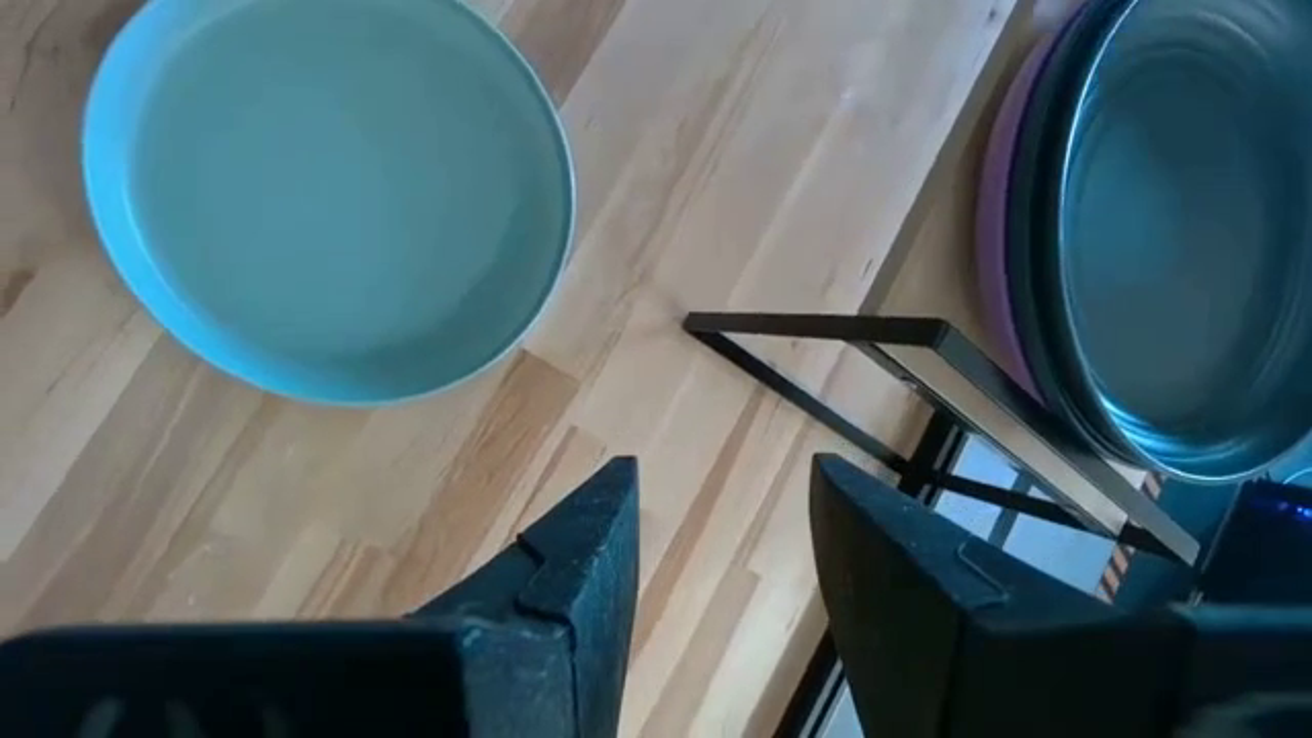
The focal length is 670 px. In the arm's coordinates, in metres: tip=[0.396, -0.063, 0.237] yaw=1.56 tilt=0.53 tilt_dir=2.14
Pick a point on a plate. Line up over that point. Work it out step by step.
Plate: pixel (324, 154)
Where the gripper would land: (480, 374)
Offset right in the picture ≈ -0.063 m
Offset up in the picture ≈ 0.097 m
Picture right, in the arm's axes = (cos(yaw), sin(yaw)) = (cos(1.56), sin(1.56)) = (0.011, 1.000)
Picture up, in the arm's axes = (-sin(yaw), cos(yaw)) = (-1.000, 0.011)
Move = offset right × picture right + offset up × picture up = -0.063 × (0.011, 1.000) + 0.097 × (-1.000, 0.011) = (-0.098, -0.062) m
Target = tip + move = (0.396, -0.063) + (-0.098, -0.062) = (0.298, -0.125) m
Distance to move = √((-0.098)² + (-0.062)²) = 0.116 m
Lined up already (within 0.02 m)? 0.116 ≥ 0.02, so no
